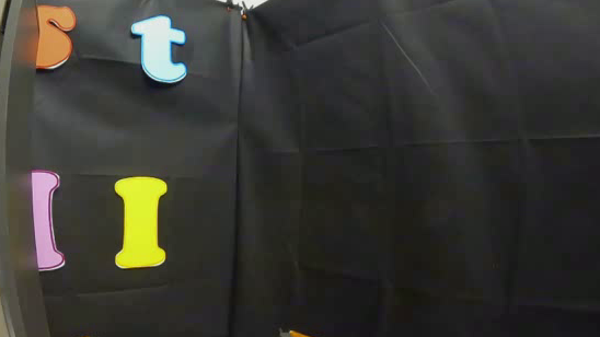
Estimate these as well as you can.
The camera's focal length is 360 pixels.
**Question:** Could you check if the spot at pixel 289,289 is closer to the camera than 0.7 m? Return a boolean.
**Answer:** False

**Question:** how far past the spot at pixel 49,38 is the spot at pixel 181,115, depth-wise
(in m) Tell me briefly.
**Answer:** Roughly 0.260 m.

**Question:** The spot at pixel 372,251 — depth (m)? Tell me briefly.
**Answer:** Close to 0.735 m.

**Question:** Which object has the greater depth, the spot at pixel 400,279 or the spot at pixel 285,302? Tell me briefly.
**Answer:** The spot at pixel 285,302 is further.

**Question:** Are the camera and the spot at pixel 231,158 separated by more than 2 m? Return a boolean.
**Answer:** False

**Question:** How far are the spot at pixel 181,115 and the spot at pixel 372,251 from each other (m)? Tell me briefly.
**Answer:** It's about 0.665 m.

**Question:** What's the spatial distance between the spot at pixel 400,279 and the spot at pixel 289,289 (m)? Tell me briefly.
**Answer:** About 0.339 m.

